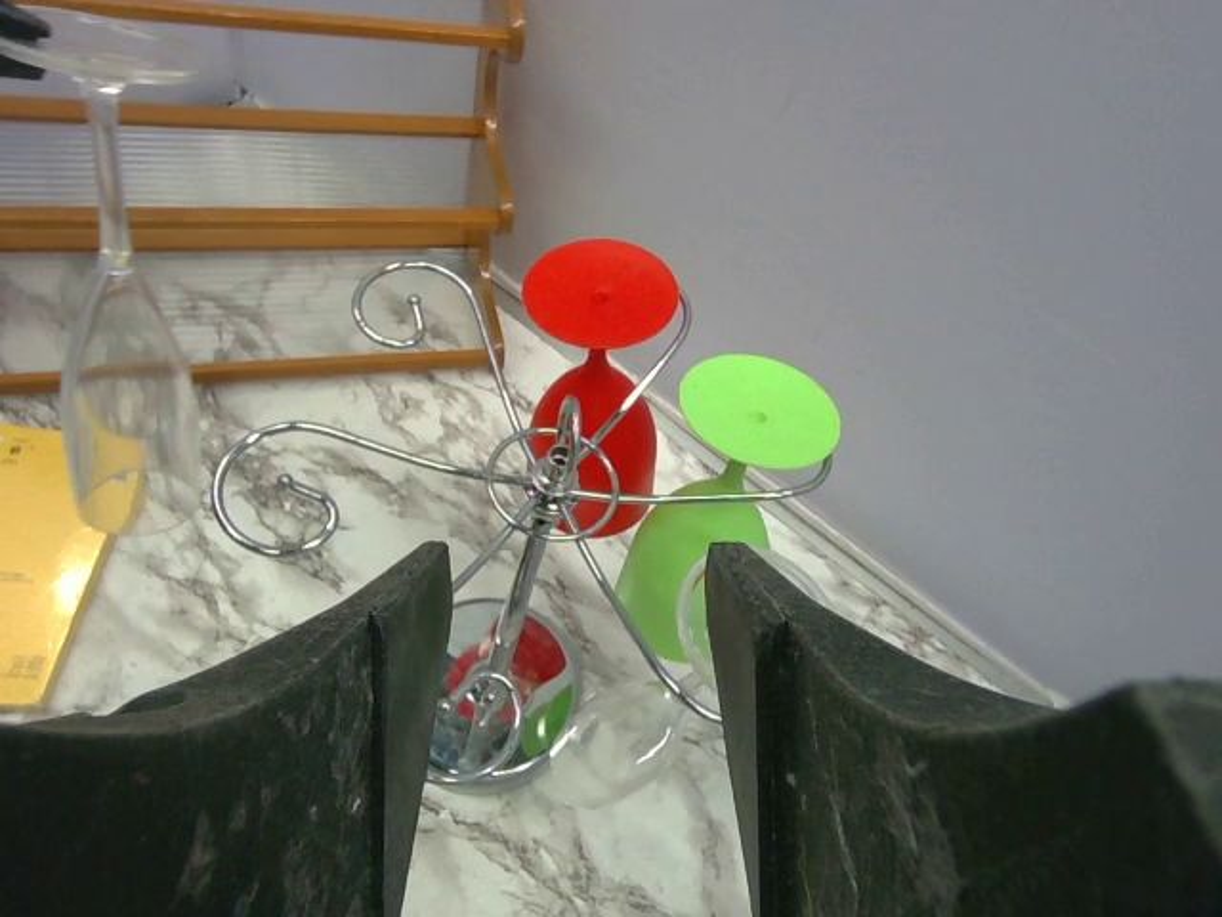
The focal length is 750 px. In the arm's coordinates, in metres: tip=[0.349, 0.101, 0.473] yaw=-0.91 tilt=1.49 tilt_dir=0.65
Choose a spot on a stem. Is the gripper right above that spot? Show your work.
Stem: pixel (100, 94)
Spot straight below the gripper: (447, 859)
Error right in the picture ≈ -0.163 m
Error up in the picture ≈ 0.183 m
Picture right, in the arm's axes = (cos(yaw), sin(yaw)) = (cos(-0.91), sin(-0.91)) = (0.614, -0.790)
Picture up, in the arm's axes = (-sin(yaw), cos(yaw)) = (0.790, 0.614)
Move = error right · picture right + error up · picture up = -0.163 · (0.614, -0.790) + 0.183 · (0.790, 0.614) = (0.044, 0.241) m
Goal = tip + move = (0.349, 0.101) + (0.044, 0.241) = (0.393, 0.342) m
Distance to move = √(0.044² + 0.241²) = 0.245 m
Lined up (within 0.02 m)? 0.245 ≥ 0.02, so no
